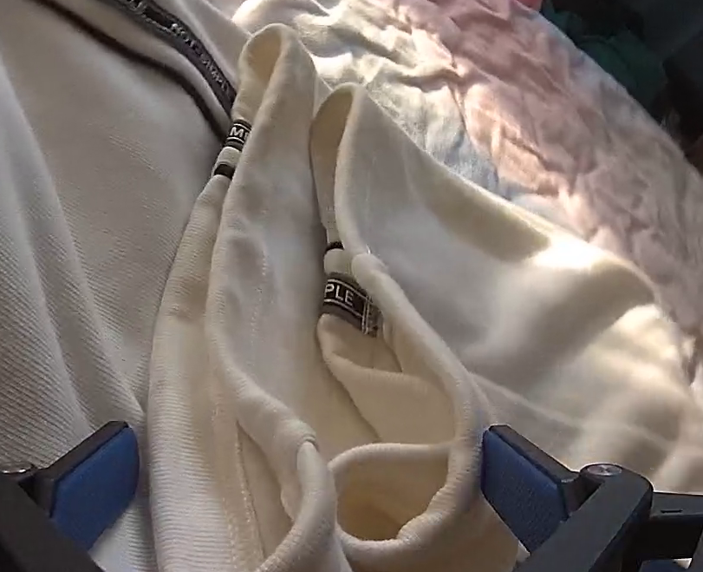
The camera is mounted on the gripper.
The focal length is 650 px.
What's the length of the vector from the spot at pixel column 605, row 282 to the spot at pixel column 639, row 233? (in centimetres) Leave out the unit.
26.5
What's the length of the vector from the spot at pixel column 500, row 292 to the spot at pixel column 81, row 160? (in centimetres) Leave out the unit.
18.4
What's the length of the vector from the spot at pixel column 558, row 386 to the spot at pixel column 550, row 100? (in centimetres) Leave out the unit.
38.6
